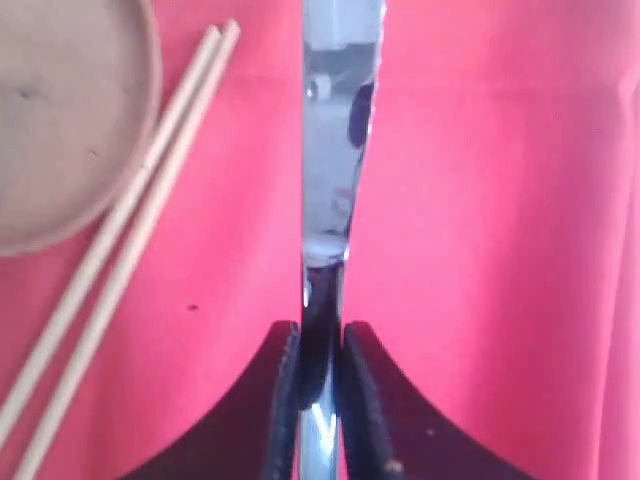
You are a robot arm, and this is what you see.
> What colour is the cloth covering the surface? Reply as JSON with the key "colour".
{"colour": "pinkish red"}
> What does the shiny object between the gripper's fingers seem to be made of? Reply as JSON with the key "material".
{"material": "metal"}
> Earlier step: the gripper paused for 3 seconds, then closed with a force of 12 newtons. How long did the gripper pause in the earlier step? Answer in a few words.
3 seconds
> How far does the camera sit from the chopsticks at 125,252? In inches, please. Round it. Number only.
8
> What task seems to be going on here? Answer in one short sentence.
The gripper seems to be picking up or placing a knife while setting a table.
